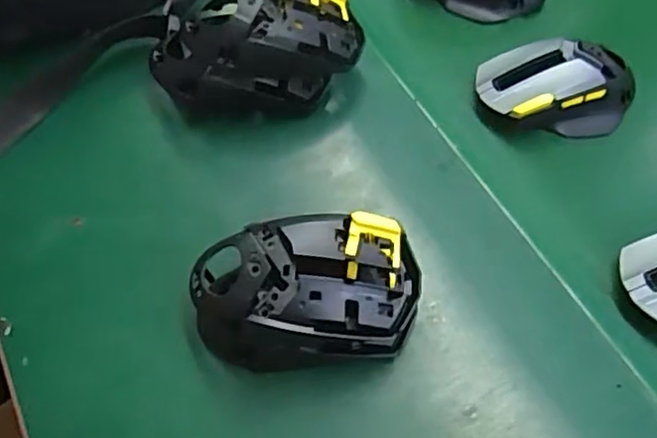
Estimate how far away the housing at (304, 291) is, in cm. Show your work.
Edge pixels: (191, 303), (422, 278)
True size ≈ 12.5 cm
Size in the image = √((422 - 191)² + (303 - 278)²) = 232 px
Focal length ≈ 640 px
Distance from the camera = focal length · true size / size in the image = 640 · 12.5 / 232 = 34.5 cm
